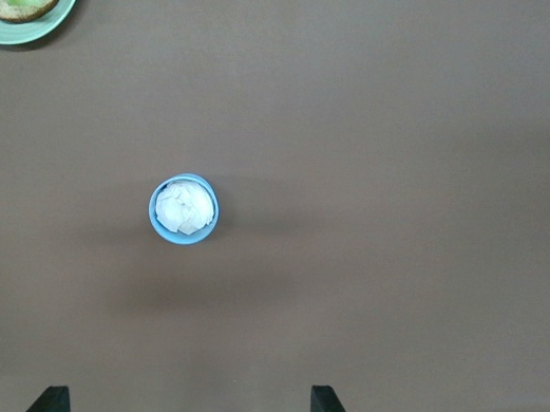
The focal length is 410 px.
What's the sideways correction so the jaws line up with the blue cup? I need it in cm.
left: 3.7
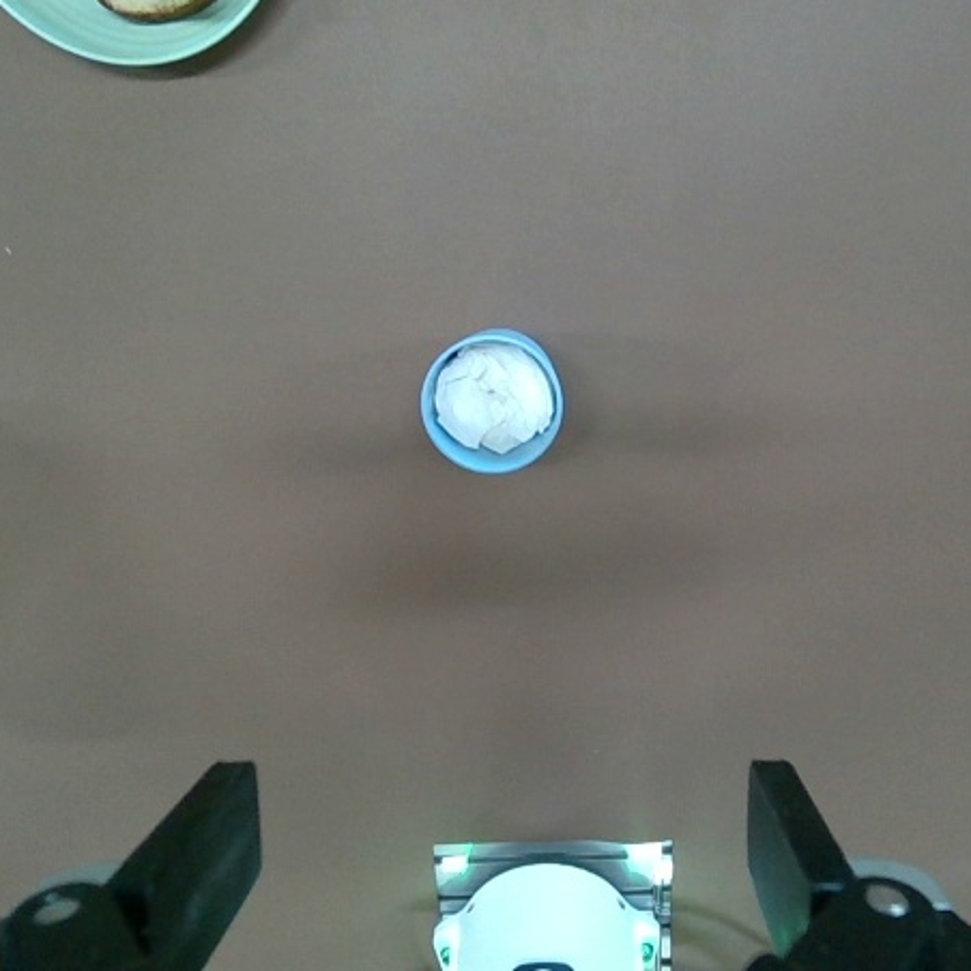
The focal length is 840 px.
What's the sideways correction so the jaws line up with the blue cup? I need it in cm.
left: 3.7
